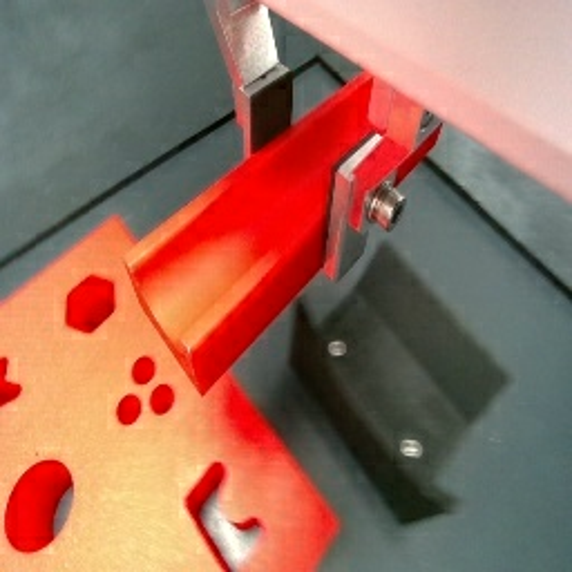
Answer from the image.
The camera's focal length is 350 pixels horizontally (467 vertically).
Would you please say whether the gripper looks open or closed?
Closed around a channel-shaped piece

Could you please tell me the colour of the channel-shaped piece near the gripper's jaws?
The channel-shaped piece is bright red.

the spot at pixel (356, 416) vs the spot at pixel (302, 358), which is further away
the spot at pixel (302, 358)

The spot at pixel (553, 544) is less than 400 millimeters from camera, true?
yes

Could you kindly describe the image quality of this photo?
Slightly soft and grainy, but well lit

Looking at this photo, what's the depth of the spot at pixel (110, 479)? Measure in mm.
198 millimeters

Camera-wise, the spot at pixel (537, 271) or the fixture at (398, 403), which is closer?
the fixture at (398, 403)

